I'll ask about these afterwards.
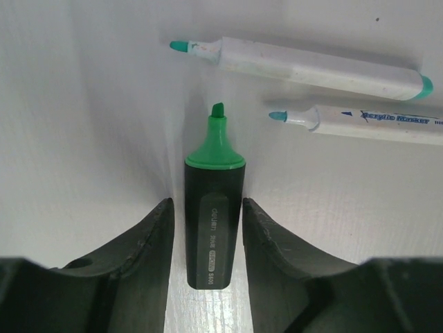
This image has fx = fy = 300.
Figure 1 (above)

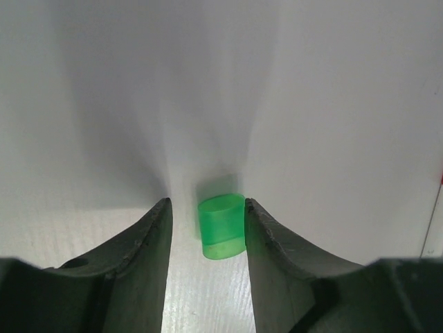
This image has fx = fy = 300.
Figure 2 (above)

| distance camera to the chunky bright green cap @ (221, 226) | 15 cm. |
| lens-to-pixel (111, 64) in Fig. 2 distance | 12 cm. |
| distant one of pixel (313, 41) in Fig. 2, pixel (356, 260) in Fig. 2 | Pixel (356, 260) in Fig. 2. |
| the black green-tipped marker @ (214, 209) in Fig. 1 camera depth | 14 cm. |
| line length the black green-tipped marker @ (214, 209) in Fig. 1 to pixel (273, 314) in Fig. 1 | 7 cm. |
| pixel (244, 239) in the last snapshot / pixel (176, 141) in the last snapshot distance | 7 cm. |
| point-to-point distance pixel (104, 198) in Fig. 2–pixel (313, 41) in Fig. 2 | 12 cm. |
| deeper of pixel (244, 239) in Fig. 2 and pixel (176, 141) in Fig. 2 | Pixel (244, 239) in Fig. 2. |
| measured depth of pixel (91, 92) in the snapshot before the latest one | 13 cm. |
